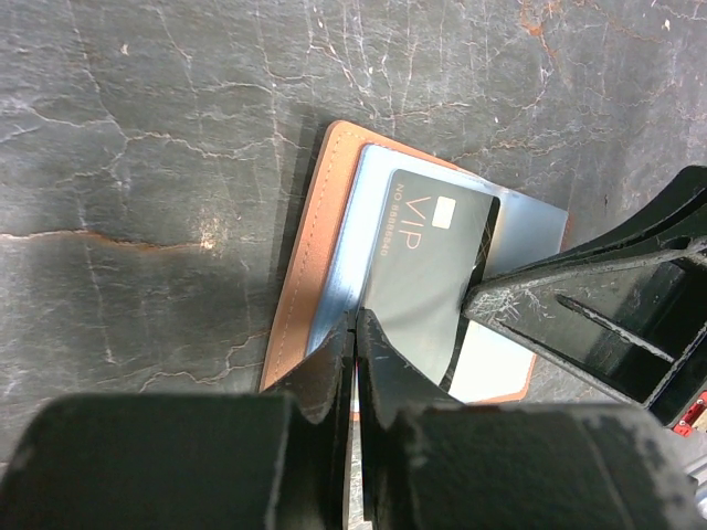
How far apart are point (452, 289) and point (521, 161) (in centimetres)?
7.6

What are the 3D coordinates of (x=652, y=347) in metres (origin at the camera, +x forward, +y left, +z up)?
(0.165, -0.112, -0.031)

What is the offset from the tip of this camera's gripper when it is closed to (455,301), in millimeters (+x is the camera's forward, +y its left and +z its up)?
(26, -41, 5)

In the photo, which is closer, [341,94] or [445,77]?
[341,94]

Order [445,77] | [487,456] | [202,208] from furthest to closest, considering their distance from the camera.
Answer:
1. [445,77]
2. [202,208]
3. [487,456]

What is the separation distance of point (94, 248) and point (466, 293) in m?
0.13

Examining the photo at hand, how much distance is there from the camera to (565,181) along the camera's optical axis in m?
0.23

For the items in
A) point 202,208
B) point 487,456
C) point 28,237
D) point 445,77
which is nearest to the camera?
point 487,456

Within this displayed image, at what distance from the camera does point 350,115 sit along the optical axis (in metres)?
0.14

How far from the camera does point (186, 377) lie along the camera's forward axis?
0.13 m

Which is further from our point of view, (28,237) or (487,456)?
(28,237)

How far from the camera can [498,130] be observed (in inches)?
7.42

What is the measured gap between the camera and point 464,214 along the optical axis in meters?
0.17

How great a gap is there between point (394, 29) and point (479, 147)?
0.202ft

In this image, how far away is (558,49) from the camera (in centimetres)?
20.2

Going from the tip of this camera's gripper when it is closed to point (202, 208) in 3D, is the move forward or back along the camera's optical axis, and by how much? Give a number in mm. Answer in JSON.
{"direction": "back", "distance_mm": 27}

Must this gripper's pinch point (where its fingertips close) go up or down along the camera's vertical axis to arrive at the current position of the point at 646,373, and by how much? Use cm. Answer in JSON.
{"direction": "down", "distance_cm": 2.3}

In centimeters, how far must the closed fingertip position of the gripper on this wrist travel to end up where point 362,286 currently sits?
1.3

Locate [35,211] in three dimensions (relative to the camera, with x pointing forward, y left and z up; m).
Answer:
(0.100, 0.076, 0.013)

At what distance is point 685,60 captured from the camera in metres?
0.28

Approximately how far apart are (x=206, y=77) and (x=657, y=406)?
0.20m

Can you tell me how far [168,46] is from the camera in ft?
0.36

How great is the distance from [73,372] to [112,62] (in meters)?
0.08

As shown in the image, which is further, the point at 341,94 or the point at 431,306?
the point at 431,306

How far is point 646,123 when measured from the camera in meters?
0.27

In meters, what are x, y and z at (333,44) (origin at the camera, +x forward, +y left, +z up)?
(0.135, 0.009, 0.070)
